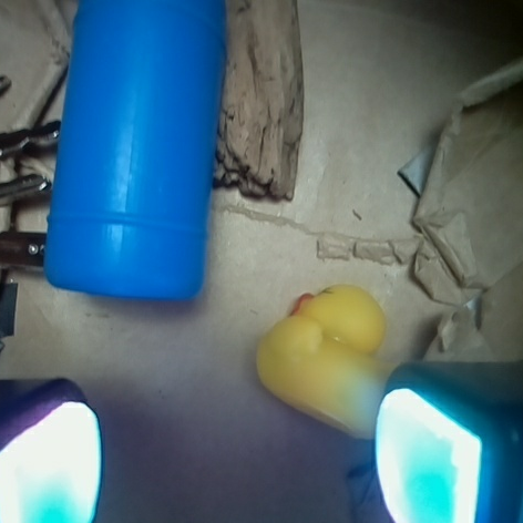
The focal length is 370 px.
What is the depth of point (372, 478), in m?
0.087
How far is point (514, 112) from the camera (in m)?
0.089
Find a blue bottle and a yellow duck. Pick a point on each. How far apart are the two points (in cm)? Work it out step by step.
Blue bottle: at (131, 198), depth ≈ 6.8 cm
Yellow duck: at (318, 362), depth ≈ 7.6 cm
Gap in the image plane ≈ 4.9 cm
Depth gap = 7.6 - 6.8 = 0.8 cm
Straight-line distance = √(gap in the image plane² + depth gap²) = √(4.9² + 0.8²) = 5.0 cm
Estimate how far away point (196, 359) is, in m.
0.091
